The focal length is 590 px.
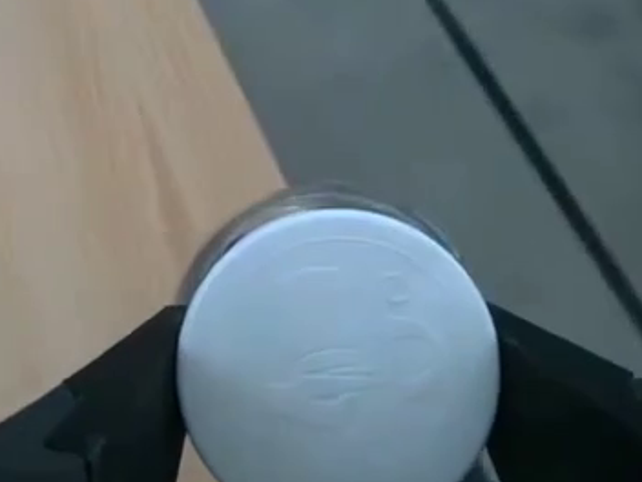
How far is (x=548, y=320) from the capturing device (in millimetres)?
1224

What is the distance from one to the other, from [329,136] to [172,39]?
966 mm

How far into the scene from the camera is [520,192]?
1331 mm

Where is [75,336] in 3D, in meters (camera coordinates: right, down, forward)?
(-0.086, 0.033, 0.200)

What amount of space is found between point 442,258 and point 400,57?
4.492ft

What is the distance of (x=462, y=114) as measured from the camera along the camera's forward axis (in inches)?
53.95

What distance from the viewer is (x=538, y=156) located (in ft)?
4.57

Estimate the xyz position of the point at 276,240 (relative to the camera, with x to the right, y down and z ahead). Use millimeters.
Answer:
(-7, 0, 87)

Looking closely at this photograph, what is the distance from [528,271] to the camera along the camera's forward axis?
1252 mm

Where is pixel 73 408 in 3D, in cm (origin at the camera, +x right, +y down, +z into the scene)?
(-2.9, 1.9, 6.6)

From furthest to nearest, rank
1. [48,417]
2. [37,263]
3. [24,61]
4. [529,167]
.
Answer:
[529,167] → [24,61] → [37,263] → [48,417]

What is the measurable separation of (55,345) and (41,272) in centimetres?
2.8

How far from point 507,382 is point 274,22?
4.302ft

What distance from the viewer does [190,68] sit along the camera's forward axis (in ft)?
0.88

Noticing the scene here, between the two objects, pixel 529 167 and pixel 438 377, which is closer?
pixel 438 377

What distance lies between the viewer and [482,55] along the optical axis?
1468 mm

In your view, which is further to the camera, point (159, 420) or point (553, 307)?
point (553, 307)

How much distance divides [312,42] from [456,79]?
35.7 cm

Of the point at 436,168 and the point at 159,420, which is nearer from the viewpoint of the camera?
the point at 159,420

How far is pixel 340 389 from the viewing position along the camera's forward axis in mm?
87

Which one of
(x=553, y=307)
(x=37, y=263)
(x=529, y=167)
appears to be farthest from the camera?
(x=529, y=167)

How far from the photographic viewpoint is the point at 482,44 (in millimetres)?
1485

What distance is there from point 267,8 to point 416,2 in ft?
1.32
